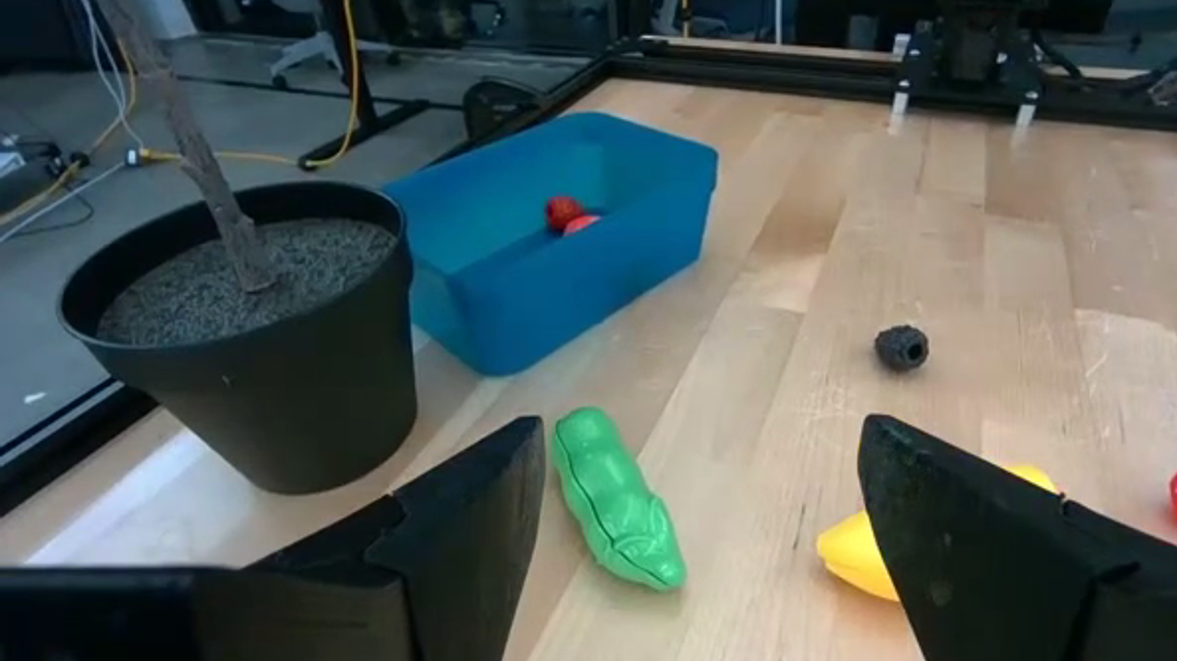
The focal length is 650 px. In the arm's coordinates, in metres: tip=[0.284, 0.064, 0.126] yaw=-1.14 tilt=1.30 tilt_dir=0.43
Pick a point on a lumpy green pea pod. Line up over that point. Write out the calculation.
Lumpy green pea pod: at (618, 495)
Spot straight below the gripper: below the image
Gap right in the image ≈ -0.020 m
Gap up in the image ≈ 0.079 m
Image right, in the arm's axes = (cos(yaw), sin(yaw)) = (cos(-1.14), sin(-1.14)) = (0.418, -0.909)
Image up, in the arm's axes = (-sin(yaw), cos(yaw)) = (0.909, 0.418)
Move = gap right × image right + gap up × image up = -0.020 × (0.418, -0.909) + 0.079 × (0.909, 0.418) = (0.063, 0.051) m
Goal = tip + move = (0.284, 0.064) + (0.063, 0.051) = (0.347, 0.115) m
Length of the move = √(0.063² + 0.051²) = 0.081 m
Lined up to begin with (within 0.02 m)? 0.081 ≥ 0.02, so no
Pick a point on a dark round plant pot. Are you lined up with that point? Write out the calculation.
Dark round plant pot: at (251, 342)
Spot straight below the gripper: below the image
Gap right in the image ≈ -0.137 m
Gap up in the image ≈ 0.088 m
Image right, in the arm's axes = (cos(yaw), sin(yaw)) = (cos(-1.14), sin(-1.14)) = (0.418, -0.909)
Image up, in the arm's axes = (-sin(yaw), cos(yaw)) = (0.909, 0.418)
Move = gap right × image right + gap up × image up = -0.137 × (0.418, -0.909) + 0.088 × (0.909, 0.418) = (0.023, 0.161) m
Goal = tip + move = (0.284, 0.064) + (0.023, 0.161) = (0.307, 0.225) m
Length of the move = √(0.023² + 0.161²) = 0.163 m
Lined up (within 0.02 m)? 0.163 ≥ 0.02, so no
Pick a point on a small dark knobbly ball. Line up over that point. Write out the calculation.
Small dark knobbly ball: at (902, 346)
Spot straight below the gripper: below the image
Gap right in the image ≈ 0.116 m
Gap up in the image ≈ 0.172 m
Image right, in the arm's axes = (cos(yaw), sin(yaw)) = (cos(-1.14), sin(-1.14)) = (0.418, -0.909)
Image up, in the arm's axes = (-sin(yaw), cos(yaw)) = (0.909, 0.418)
Move = gap right × image right + gap up × image up = 0.116 × (0.418, -0.909) + 0.172 × (0.909, 0.418) = (0.205, -0.034) m
Goal = tip + move = (0.284, 0.064) + (0.205, -0.034) = (0.489, 0.030) m
Length of the move = √(0.205² + (-0.034)²) = 0.208 m
Lined up to begin with (within 0.02 m)? 0.208 ≥ 0.02, so no
